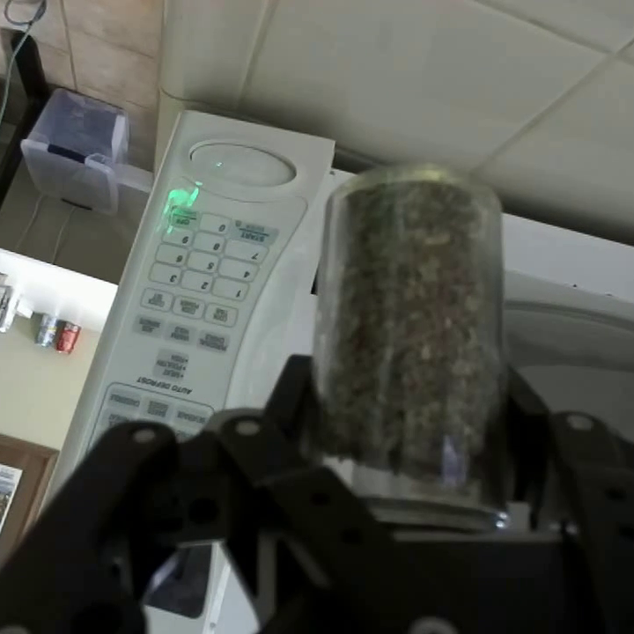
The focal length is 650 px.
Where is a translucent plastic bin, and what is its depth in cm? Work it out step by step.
Position in the image: (73, 148)
Opposite edges: (29, 135), (118, 162)
Span in the image = √((118 − 29)² + (162 − 135)²) = 93 px
True span ≈ 32.5 cm
Distance from the camera = focal length × true span ÷ span in the image = 650 × 32.5 ÷ 93 = 227.2 cm
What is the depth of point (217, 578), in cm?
32.8
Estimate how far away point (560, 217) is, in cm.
43.5
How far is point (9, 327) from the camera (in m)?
2.619
